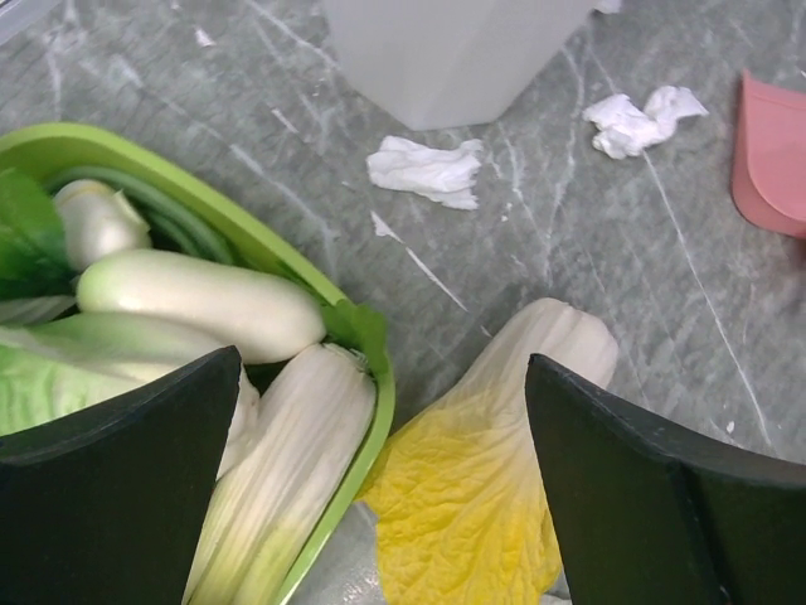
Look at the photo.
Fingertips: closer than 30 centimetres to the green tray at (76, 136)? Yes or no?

yes

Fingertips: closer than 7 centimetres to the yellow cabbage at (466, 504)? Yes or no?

no

